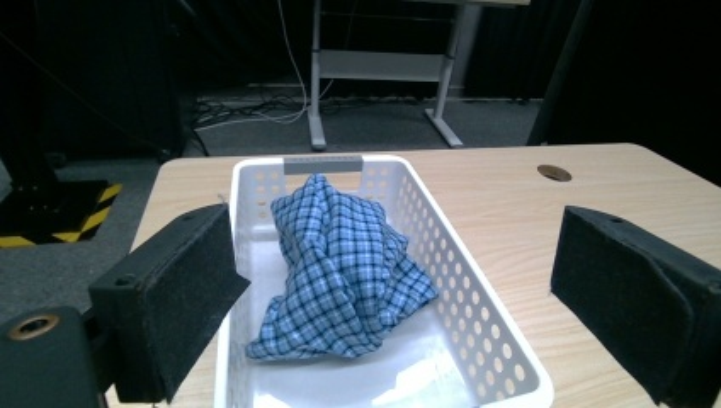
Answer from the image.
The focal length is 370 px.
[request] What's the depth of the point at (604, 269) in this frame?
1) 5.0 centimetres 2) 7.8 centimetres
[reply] 2)
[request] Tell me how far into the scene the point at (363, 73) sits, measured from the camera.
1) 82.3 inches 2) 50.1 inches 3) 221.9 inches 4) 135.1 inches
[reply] 1)
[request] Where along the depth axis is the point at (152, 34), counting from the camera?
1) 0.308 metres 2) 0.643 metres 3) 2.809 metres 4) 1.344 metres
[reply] 4)
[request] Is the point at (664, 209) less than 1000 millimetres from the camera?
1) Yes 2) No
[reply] 1)
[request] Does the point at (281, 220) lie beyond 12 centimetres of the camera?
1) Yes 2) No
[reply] 1)
